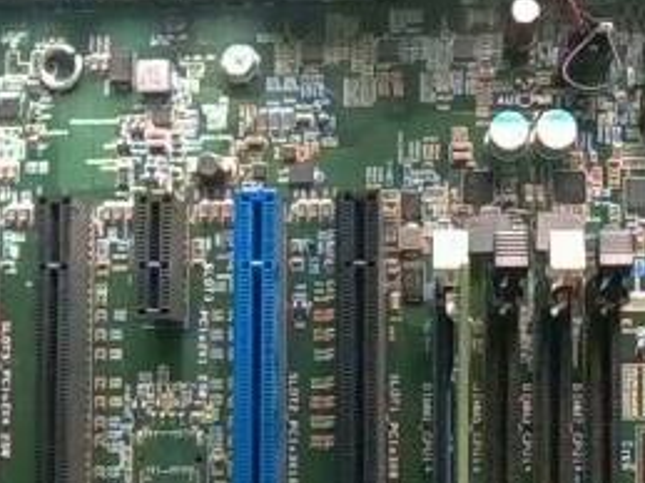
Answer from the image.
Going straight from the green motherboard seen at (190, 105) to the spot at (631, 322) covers 10.2 cm.
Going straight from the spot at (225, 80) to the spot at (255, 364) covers 6.1 cm.
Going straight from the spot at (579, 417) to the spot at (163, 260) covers 8.9 cm.
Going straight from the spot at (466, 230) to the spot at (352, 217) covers 2.3 cm.
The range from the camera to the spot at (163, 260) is 20.2 cm.
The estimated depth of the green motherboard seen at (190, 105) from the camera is 21.6 cm.
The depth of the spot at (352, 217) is 19.9 cm.
